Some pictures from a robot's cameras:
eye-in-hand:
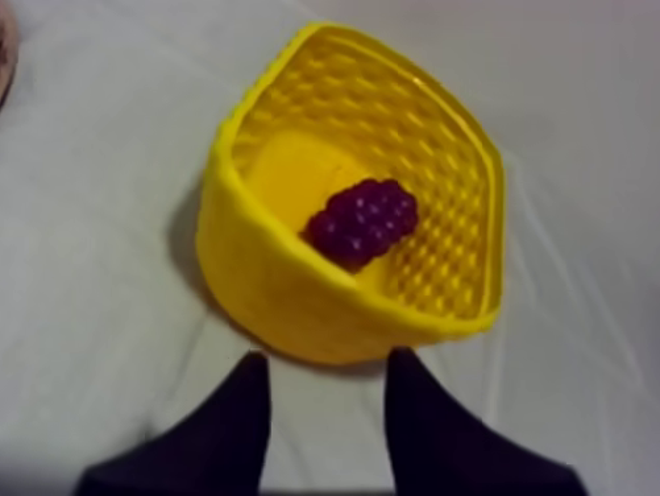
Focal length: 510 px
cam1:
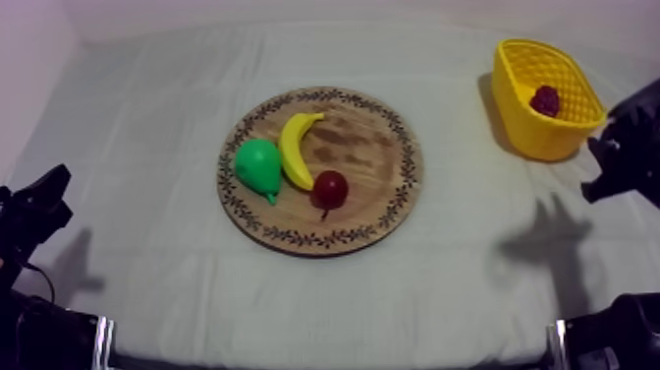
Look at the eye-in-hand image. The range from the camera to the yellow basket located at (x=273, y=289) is 25.2 cm.
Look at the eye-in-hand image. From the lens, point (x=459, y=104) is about 37.3 cm away.
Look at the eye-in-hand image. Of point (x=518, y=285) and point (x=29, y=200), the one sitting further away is point (x=518, y=285).
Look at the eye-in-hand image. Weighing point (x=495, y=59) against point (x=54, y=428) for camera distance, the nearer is point (x=54, y=428).
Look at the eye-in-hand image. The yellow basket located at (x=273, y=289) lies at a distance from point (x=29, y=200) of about 16.3 cm.
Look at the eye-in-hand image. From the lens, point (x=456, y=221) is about 36.8 cm away.
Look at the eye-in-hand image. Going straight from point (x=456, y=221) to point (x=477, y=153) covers 5.9 cm.
